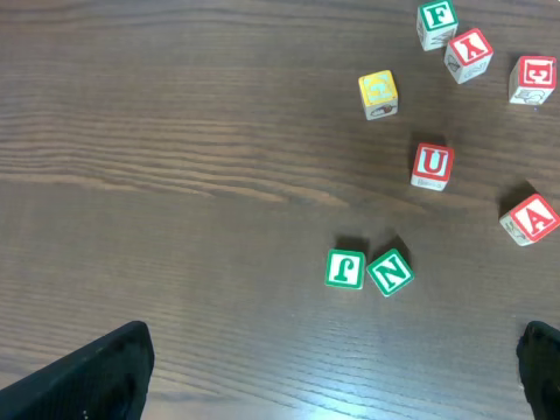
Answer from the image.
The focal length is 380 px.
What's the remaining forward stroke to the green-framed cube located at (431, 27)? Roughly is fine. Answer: About 12in
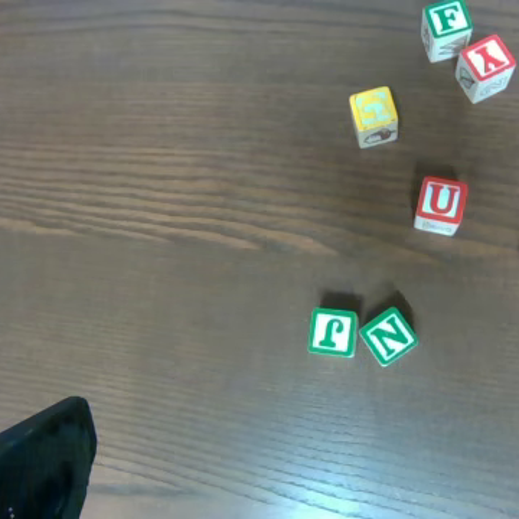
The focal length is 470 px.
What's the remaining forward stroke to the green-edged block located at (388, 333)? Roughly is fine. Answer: About 7in
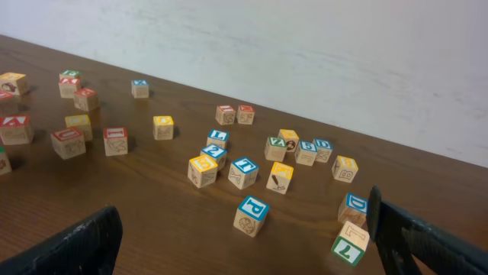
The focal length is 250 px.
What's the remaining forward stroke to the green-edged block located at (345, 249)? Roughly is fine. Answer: About 5in
